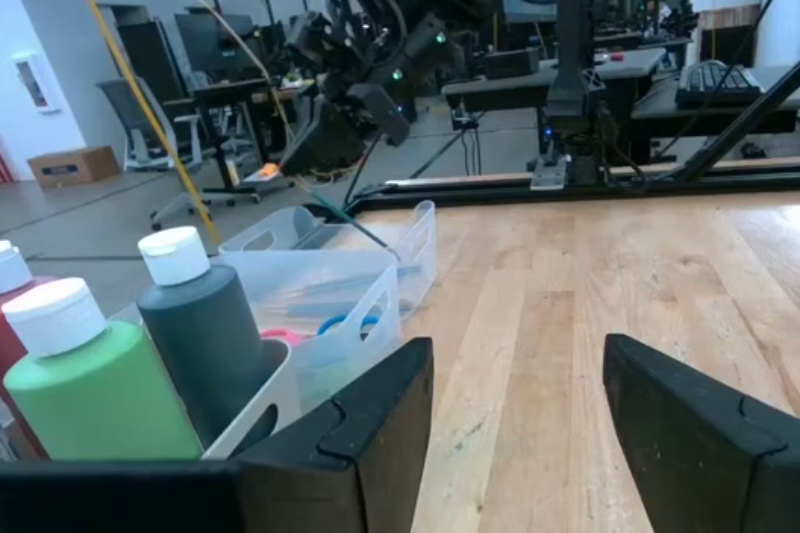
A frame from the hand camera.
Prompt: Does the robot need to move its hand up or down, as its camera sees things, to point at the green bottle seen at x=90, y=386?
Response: For the fingers to point right at the green bottle seen at x=90, y=386, the wrist-cam view says move down.

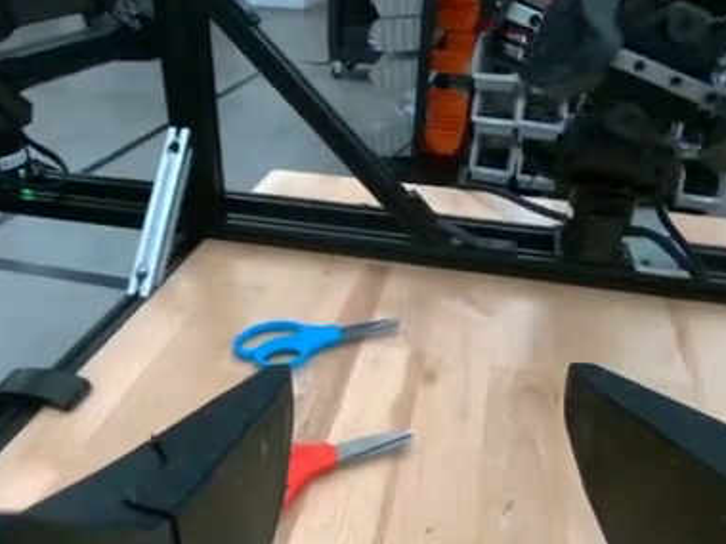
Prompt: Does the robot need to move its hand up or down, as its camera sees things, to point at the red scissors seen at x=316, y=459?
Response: For the fingers to point right at the red scissors seen at x=316, y=459, the wrist-cam view says move down.

